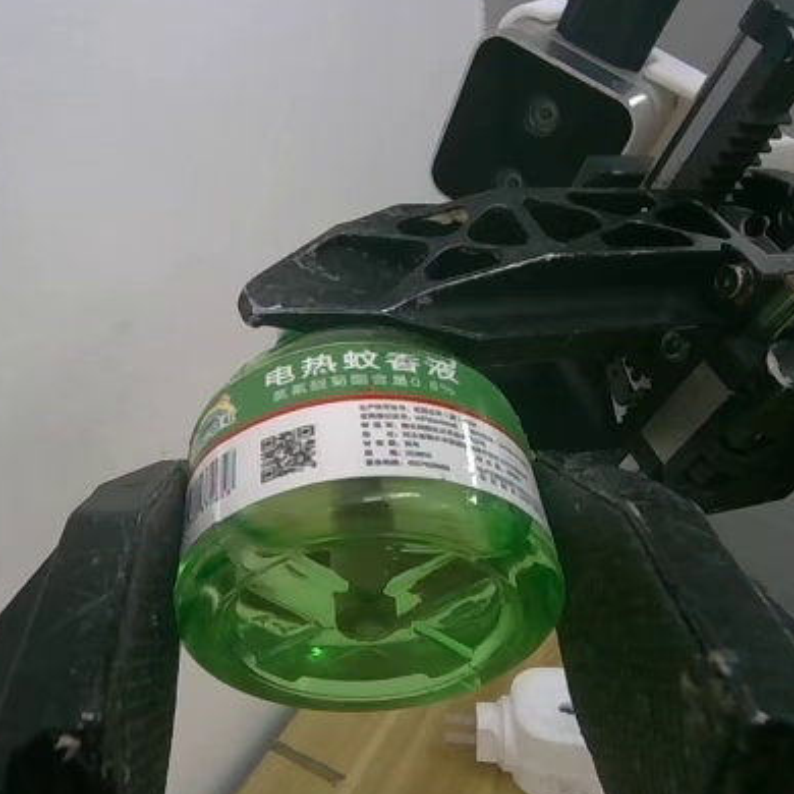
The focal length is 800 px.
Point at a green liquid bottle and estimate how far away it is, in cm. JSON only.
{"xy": [363, 540], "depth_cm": 7.6}
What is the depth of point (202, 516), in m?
0.08
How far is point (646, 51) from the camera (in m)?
0.14
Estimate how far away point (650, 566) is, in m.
0.07
